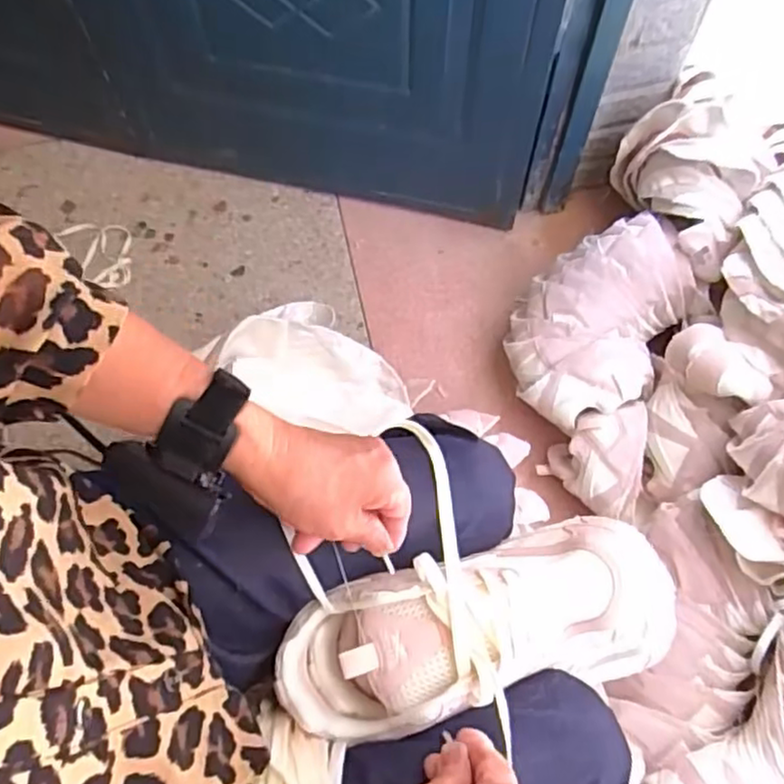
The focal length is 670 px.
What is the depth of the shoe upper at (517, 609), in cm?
47.2
